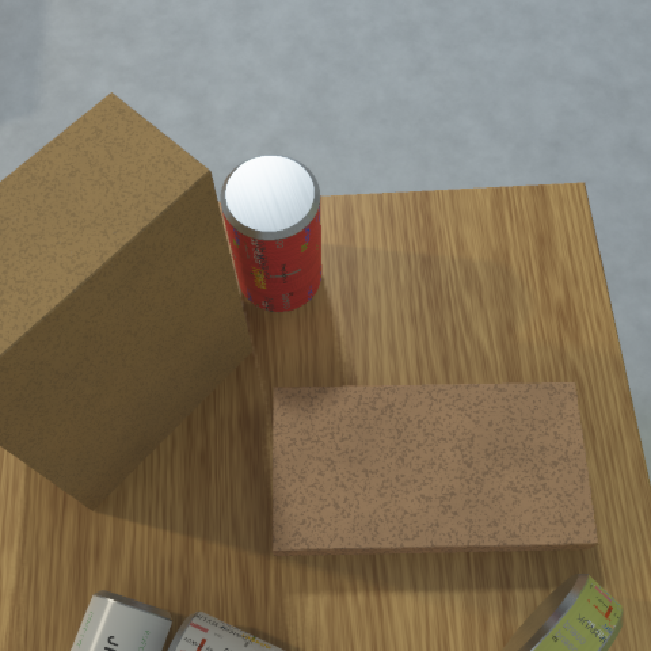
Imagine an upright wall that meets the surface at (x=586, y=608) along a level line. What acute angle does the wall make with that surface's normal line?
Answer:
25 degrees
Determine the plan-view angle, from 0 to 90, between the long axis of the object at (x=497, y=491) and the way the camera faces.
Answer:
90 degrees
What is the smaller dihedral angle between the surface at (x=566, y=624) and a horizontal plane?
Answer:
2 degrees
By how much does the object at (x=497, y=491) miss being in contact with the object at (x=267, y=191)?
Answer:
2.7 inches
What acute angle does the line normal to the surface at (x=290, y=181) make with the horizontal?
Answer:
90 degrees
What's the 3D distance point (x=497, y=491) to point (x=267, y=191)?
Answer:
10.0 inches
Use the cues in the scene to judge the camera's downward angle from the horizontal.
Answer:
67 degrees
